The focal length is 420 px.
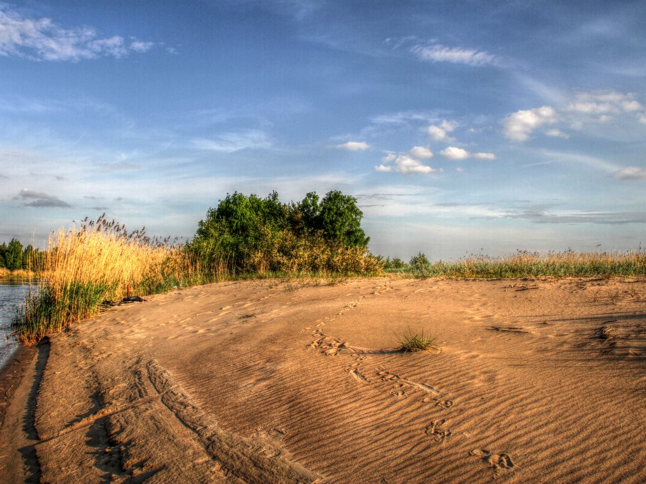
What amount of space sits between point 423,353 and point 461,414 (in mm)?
1523

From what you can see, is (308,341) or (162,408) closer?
(162,408)

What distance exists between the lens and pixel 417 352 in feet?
16.4

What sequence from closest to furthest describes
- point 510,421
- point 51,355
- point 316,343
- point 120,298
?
point 510,421 → point 316,343 → point 51,355 → point 120,298

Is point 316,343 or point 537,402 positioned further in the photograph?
point 316,343

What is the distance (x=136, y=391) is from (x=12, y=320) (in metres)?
9.62

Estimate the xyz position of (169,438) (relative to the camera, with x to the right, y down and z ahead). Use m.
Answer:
(-1.29, 1.65, 3.50)

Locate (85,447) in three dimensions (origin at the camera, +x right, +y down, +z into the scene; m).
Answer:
(-2.06, 1.78, 3.59)

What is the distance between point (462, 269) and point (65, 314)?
43.1ft

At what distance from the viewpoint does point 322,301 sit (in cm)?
936

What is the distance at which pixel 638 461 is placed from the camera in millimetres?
2642

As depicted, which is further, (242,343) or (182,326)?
(182,326)

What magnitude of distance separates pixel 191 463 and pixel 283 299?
277 inches

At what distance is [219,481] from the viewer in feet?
9.27

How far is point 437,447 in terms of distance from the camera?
300cm

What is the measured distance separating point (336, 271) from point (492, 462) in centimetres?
1592

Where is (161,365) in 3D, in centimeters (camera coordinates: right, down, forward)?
(-222, 170, 571)

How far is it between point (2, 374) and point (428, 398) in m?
6.68

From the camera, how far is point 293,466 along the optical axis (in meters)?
2.92

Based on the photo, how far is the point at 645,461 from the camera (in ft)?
8.66

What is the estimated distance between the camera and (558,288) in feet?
29.1

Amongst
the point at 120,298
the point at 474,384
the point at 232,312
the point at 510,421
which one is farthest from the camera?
the point at 120,298

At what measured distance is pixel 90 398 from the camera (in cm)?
480
